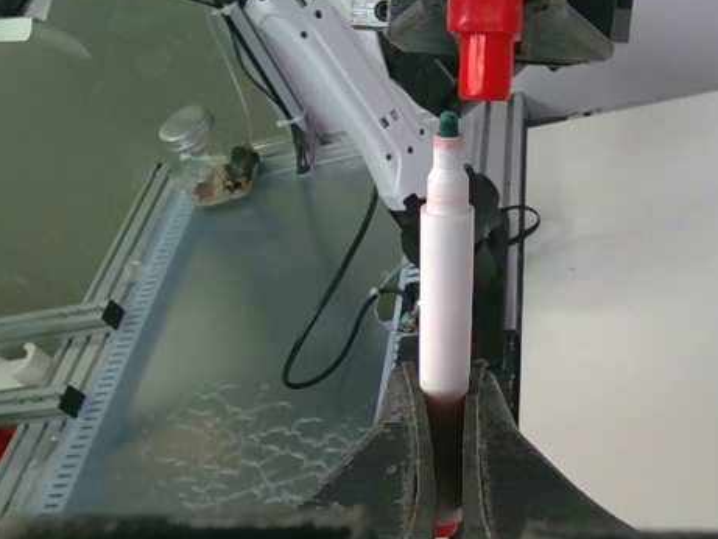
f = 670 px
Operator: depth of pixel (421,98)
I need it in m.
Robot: 0.349 metres
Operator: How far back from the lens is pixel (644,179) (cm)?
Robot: 66.9 centimetres
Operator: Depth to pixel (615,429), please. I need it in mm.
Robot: 512 millimetres
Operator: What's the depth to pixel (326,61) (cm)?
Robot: 51.9 centimetres
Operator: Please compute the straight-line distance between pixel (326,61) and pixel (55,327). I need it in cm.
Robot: 56.2 centimetres
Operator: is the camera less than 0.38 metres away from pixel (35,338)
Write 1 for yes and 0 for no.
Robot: 0
